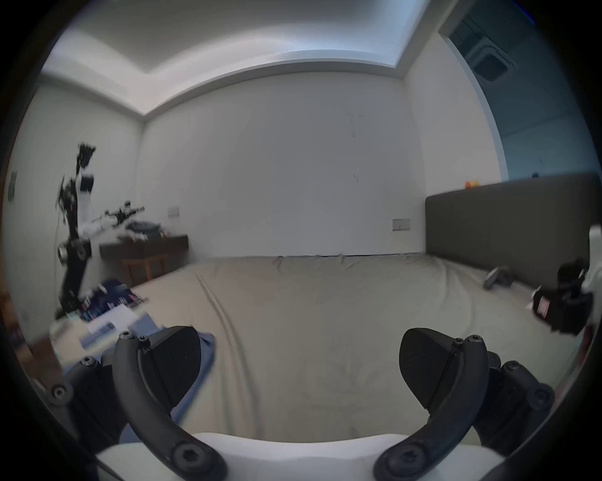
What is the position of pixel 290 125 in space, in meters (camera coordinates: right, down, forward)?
(-0.096, -1.023, 1.363)

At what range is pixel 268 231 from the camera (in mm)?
1484

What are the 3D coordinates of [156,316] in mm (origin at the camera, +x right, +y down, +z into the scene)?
(-526, 272, 470)

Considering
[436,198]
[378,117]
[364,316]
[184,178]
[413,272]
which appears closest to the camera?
[364,316]

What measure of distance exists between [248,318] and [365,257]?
41.22 inches

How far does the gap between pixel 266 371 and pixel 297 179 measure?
1360 millimetres

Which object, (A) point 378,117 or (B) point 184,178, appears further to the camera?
(B) point 184,178

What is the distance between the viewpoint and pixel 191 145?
144.4 cm

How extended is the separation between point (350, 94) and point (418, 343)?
6.324ft

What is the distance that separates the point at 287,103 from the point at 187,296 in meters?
1.710

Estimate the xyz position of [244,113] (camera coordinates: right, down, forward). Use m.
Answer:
(-0.550, -1.228, 1.374)

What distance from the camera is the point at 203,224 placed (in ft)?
5.011

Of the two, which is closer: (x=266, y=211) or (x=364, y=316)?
(x=364, y=316)

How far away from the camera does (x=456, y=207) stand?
89.1 centimetres

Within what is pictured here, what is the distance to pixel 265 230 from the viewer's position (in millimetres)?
1485

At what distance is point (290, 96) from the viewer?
4.340ft

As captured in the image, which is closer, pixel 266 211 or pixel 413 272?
pixel 413 272

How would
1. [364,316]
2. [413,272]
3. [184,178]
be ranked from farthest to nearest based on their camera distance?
[184,178] > [413,272] > [364,316]

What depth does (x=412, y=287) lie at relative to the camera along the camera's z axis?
0.679m

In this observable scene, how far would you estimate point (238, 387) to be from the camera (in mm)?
252

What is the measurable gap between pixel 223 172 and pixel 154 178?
38.65 inches

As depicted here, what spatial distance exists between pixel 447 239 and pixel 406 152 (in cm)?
84.9

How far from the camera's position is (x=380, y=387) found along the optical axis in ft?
0.773
